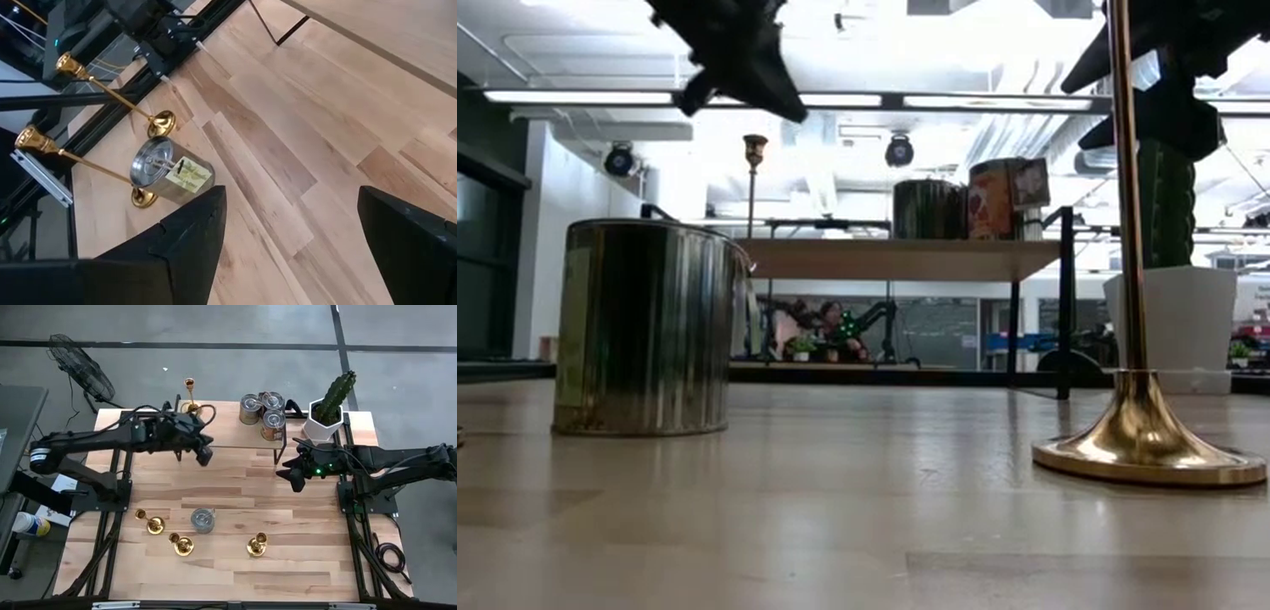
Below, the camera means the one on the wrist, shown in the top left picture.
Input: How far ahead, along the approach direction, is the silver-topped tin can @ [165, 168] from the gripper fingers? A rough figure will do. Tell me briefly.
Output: 230 millimetres more.
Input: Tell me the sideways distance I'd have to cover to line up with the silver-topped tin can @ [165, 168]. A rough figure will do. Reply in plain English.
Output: 145 millimetres to the left to line up with the silver-topped tin can @ [165, 168].
